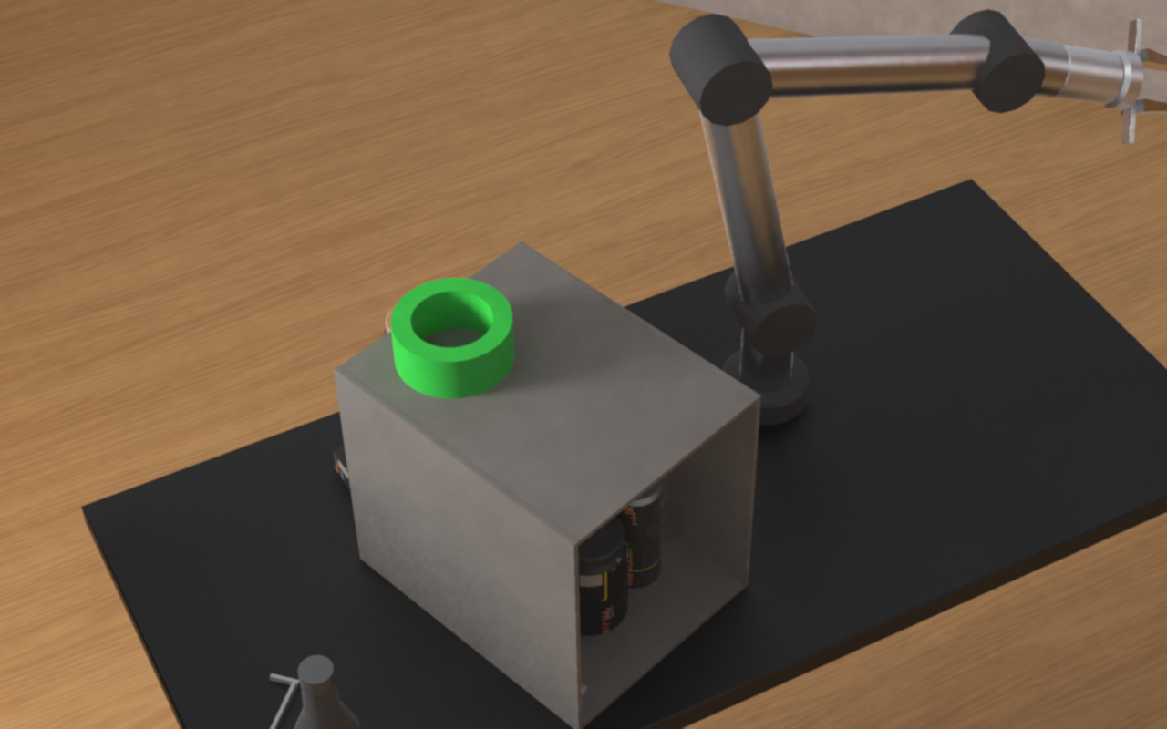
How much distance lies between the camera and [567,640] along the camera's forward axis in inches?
74.10

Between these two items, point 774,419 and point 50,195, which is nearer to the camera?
point 774,419

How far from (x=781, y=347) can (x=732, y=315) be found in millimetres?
205

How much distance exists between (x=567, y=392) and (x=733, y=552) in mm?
284

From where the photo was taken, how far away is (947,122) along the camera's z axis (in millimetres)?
4085

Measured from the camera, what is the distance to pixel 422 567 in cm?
202.7

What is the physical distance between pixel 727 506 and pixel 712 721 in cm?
112.1

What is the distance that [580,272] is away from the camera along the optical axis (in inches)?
149.19

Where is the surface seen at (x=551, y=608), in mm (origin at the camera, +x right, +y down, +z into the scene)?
(-29, 221, 1872)

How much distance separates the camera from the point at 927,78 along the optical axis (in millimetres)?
2032

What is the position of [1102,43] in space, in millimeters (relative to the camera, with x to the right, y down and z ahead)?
(1015, -628, 4040)

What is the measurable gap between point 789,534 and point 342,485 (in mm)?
475

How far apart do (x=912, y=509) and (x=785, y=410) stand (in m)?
0.18

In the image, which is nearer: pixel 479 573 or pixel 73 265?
pixel 479 573

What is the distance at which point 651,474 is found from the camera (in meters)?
1.83

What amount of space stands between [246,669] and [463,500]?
1.042ft

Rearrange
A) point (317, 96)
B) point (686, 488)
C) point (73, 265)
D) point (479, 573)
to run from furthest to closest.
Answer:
point (317, 96) > point (73, 265) > point (686, 488) > point (479, 573)

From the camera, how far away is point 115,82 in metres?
4.21

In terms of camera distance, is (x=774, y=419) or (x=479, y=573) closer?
(x=479, y=573)

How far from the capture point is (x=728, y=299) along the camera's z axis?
7.209 feet

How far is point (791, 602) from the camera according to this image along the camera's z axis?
81.83 inches

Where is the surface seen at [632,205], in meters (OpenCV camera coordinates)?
(0.093, -0.302, 3.920)

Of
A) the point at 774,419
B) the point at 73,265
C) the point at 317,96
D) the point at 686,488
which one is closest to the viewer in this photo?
the point at 686,488
